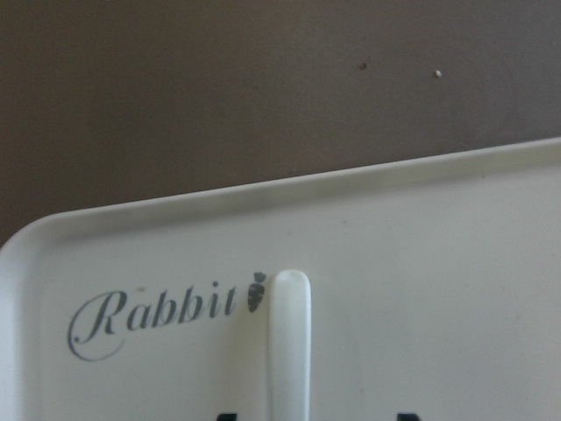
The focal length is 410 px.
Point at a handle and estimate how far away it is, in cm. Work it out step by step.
Pixel: (291, 296)
Endpoints: (268, 345), (310, 345)
Size in pixels = 310 - 268 = 42 px
Real size ≈ 1.8 cm
Depth = focal length * real size / size in pixels = 410 * 1.8 / 42 = 17.6 cm
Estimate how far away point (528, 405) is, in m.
0.167
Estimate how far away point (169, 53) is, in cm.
20.5
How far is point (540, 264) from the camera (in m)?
0.179
